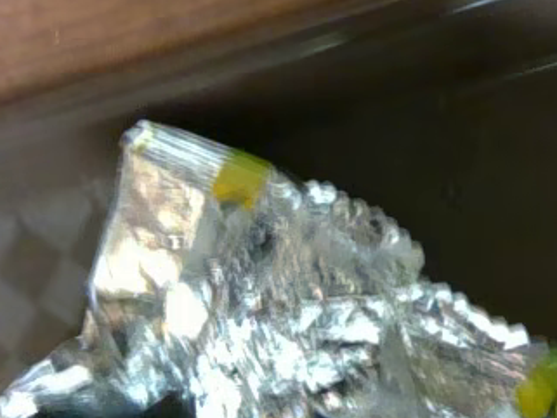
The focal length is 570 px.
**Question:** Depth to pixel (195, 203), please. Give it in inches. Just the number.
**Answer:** 3.5

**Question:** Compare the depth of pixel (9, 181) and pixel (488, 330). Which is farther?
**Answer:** pixel (9, 181)

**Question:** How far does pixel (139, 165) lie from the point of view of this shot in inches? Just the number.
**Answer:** 3.7

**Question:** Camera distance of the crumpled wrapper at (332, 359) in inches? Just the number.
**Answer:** 2.9

